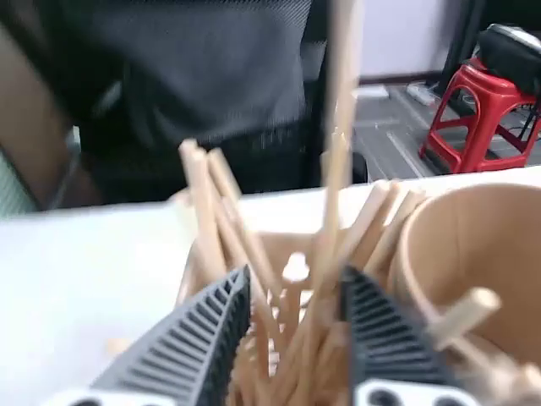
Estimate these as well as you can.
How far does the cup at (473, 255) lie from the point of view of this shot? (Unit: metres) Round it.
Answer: roughly 0.16 m
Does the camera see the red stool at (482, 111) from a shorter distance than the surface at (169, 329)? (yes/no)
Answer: no
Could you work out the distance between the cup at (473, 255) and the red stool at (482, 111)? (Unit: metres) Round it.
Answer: roughly 1.41 m
